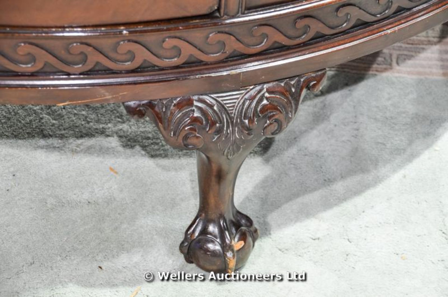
Judging by the image, how wide do you think the ball and claw foot seen at <224, 158> is, in cm?

17.8 centimeters

The acanthus leaf carving seen at <224, 124> — real length, in cm?

18.7 centimeters

Distance of the ball and claw foot seen at <224, 158> from the lens, in cm?

101.9 centimeters

